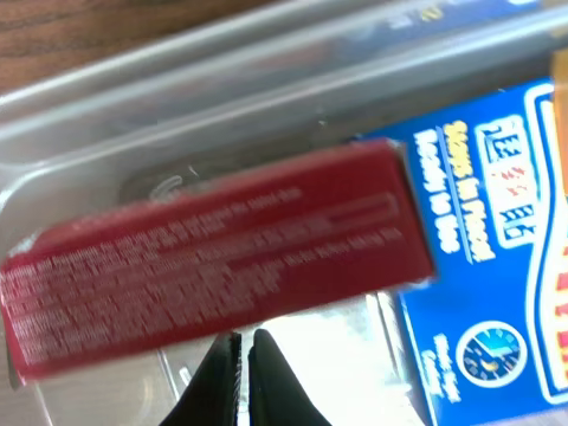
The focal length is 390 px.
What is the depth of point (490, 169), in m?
0.111
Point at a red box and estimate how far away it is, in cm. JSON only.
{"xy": [150, 276], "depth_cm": 7.4}
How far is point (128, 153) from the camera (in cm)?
14.8
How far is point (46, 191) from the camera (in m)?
0.151
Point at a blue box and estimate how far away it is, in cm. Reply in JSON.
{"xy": [508, 321], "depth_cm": 11.7}
